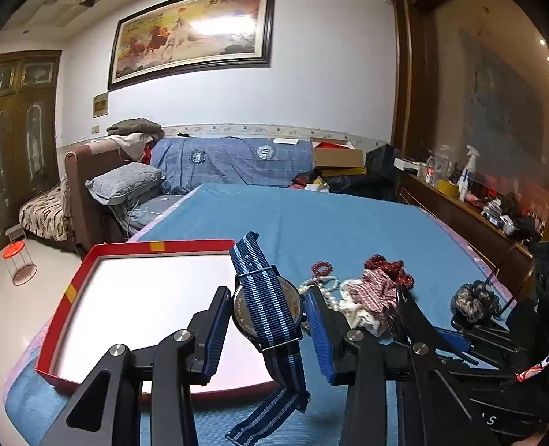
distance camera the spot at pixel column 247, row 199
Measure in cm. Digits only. 68.1
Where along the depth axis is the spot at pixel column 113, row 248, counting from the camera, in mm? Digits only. 330
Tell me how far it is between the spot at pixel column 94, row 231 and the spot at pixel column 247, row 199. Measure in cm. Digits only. 163.0
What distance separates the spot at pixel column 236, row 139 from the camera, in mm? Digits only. 1868
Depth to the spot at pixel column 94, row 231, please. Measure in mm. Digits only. 1453
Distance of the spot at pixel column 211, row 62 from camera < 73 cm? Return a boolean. False
